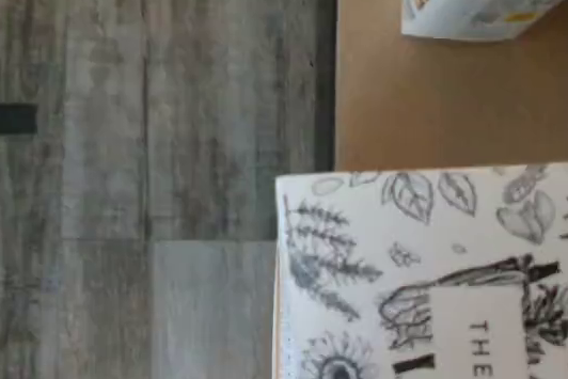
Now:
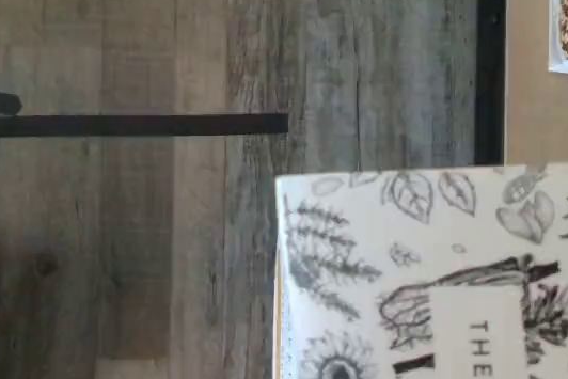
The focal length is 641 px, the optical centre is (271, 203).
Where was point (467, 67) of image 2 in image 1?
[306, 42]
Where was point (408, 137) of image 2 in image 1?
[220, 142]
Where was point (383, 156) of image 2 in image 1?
[184, 170]
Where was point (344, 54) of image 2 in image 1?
[125, 18]
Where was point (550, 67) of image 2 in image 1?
[403, 28]
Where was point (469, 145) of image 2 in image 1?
[310, 154]
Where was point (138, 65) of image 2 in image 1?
out of view
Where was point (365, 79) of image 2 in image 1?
[157, 56]
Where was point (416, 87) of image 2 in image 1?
[233, 68]
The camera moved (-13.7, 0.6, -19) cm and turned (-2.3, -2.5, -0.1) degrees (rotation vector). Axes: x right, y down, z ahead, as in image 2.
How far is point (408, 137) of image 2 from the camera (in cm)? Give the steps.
Match in image 1: (220, 142)
Lens distortion: small
Corrected for the turn = (220, 142) rotated by (2.3, 2.5, 0.1) degrees = (248, 116)
Disparity in x = 248 - 408 = -160 px
Pixels from centre = 248 - 271 = -23 px
Depth = (focal length × move right - pixels from centre × move ahead) / disparity = (641 × (-13.7) - (-23) × (-19)) / (-160) = (-8781.7 - 437) / (-160) = -9218.7 / (-160) = 57.6 cm
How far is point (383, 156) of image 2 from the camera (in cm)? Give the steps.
Match in image 1: (184, 170)
Lens distortion: small
Corrected for the turn = (184, 170) rotated by (2.3, 2.5, 0.1) degrees = (212, 144)
Disparity in x = 212 - 383 = -171 px
Pixels from centre = 212 - 271 = -59 px
Depth = (focal length × move right - pixels from centre × move ahead) / disparity = (641 × (-13.7) - (-59) × (-19)) / (-171) = (-8781.7 - 1121) / (-171) = -9902.7 / (-171) = 57.9 cm
